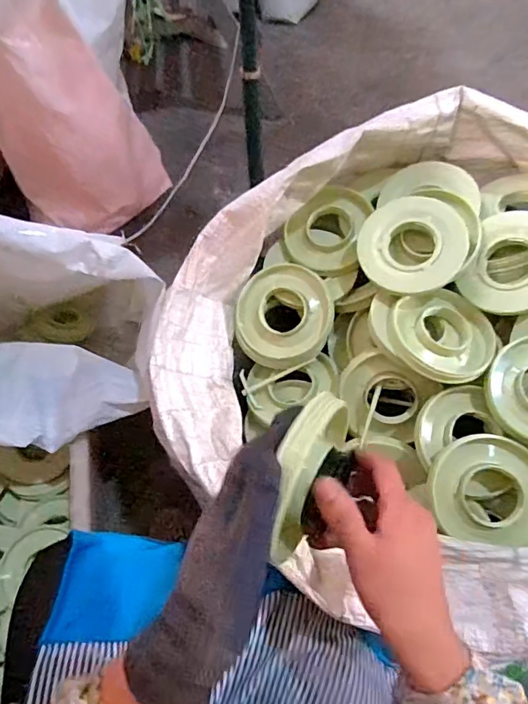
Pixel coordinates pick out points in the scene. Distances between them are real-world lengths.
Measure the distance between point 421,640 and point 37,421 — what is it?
628 millimetres

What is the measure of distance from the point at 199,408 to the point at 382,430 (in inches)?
9.63

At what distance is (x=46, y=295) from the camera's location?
1045 millimetres

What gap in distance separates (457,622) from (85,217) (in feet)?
4.019

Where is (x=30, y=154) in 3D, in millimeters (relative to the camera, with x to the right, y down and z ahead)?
(-536, -455, 1148)

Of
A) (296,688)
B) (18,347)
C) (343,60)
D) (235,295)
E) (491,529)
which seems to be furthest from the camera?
(343,60)

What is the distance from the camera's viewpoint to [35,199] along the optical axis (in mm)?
1277

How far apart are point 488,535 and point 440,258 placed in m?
0.324

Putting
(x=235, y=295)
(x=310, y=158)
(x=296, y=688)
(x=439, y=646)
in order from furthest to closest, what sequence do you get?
(x=235, y=295) > (x=310, y=158) > (x=296, y=688) > (x=439, y=646)

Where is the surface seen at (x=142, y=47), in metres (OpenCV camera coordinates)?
(-0.370, -0.930, 1.528)

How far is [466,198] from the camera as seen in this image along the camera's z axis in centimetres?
67.2

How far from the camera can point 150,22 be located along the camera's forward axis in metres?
1.477

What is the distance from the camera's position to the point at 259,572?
0.308 metres

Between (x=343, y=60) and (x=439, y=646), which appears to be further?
(x=343, y=60)

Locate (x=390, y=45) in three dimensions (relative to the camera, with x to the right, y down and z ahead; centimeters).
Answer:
(52.3, -126.8, 207.0)

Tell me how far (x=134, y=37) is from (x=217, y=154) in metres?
0.440

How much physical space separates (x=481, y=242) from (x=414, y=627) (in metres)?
0.493

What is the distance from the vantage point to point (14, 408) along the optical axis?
75.5cm

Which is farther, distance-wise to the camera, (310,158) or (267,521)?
(310,158)

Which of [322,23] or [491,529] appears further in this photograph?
[322,23]

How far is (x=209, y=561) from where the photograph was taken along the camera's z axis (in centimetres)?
29.5

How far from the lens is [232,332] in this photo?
69.6 cm

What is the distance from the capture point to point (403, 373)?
626 mm
